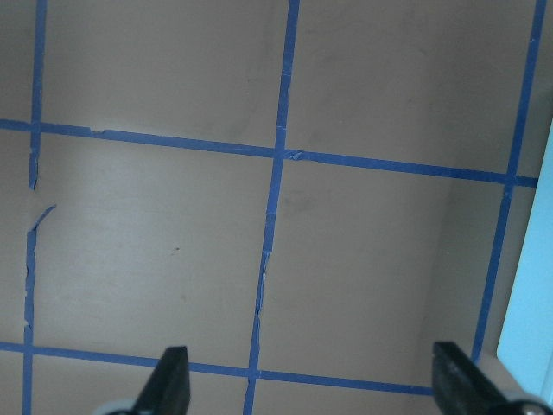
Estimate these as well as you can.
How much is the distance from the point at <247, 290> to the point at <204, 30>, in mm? approx 267 mm
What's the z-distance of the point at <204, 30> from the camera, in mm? The camera is 392 mm from the point at <204, 30>.
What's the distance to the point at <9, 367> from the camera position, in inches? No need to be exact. The depth is 17 in.
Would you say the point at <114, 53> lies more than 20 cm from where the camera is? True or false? true
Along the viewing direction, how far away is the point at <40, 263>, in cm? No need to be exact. Approximately 43 cm.
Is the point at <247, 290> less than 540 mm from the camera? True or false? true
